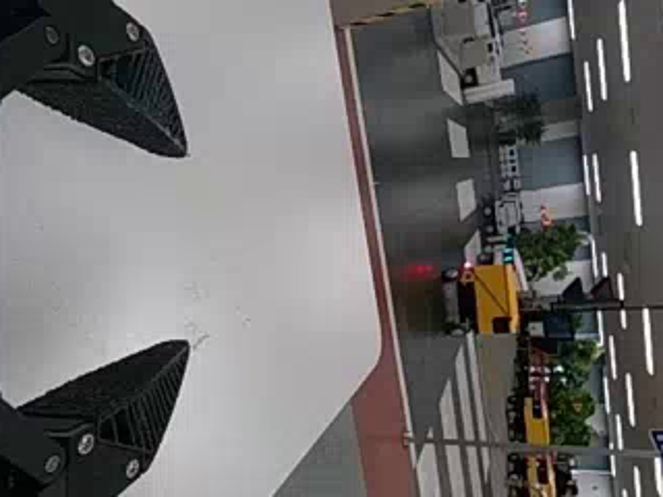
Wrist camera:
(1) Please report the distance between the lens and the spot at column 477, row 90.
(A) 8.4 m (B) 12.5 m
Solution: A
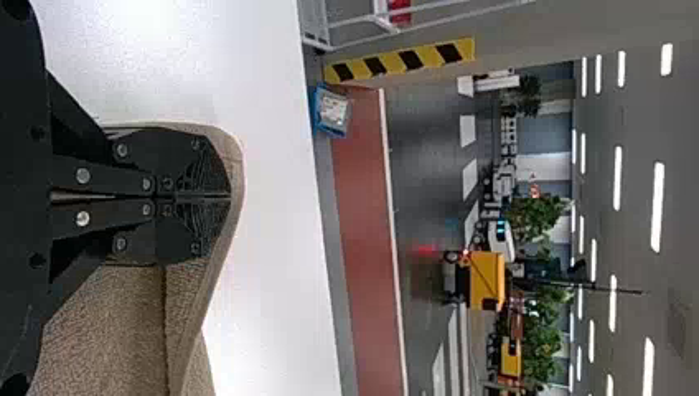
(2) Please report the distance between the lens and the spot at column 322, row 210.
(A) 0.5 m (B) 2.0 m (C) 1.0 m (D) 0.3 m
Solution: B
